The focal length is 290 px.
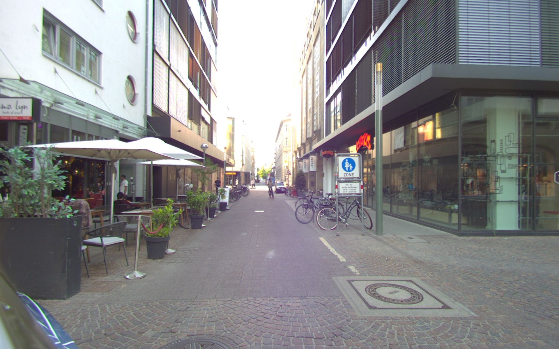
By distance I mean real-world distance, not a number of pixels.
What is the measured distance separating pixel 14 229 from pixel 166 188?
14717mm

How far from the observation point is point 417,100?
907 cm

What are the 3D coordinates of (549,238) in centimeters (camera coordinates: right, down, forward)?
(690, 159, 730)

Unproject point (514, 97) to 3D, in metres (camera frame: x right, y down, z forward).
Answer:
(6.69, -2.08, 8.14)

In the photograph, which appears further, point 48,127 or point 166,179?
point 166,179

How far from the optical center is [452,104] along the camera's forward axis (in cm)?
930

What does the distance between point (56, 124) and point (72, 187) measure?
22.4ft

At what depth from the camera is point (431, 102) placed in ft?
29.5

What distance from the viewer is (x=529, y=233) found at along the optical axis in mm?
7540

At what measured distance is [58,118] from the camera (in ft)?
28.2

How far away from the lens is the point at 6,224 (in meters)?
3.52

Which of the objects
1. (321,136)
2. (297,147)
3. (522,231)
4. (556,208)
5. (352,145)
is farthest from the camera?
(297,147)

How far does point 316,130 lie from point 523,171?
1942 cm

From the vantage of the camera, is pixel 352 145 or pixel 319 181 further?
pixel 319 181

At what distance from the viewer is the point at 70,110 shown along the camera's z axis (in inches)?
358

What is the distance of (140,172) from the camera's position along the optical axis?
1439 centimetres

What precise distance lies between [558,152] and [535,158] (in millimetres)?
10808

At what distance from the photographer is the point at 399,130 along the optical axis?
13863mm

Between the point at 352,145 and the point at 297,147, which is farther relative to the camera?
the point at 297,147

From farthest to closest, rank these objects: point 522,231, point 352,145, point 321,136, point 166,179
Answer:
1. point 321,136
2. point 352,145
3. point 166,179
4. point 522,231

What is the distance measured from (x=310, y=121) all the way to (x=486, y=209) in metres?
27.0

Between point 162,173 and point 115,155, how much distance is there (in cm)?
1054

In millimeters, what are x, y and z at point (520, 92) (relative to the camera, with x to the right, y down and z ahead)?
(6865, -2195, 8119)
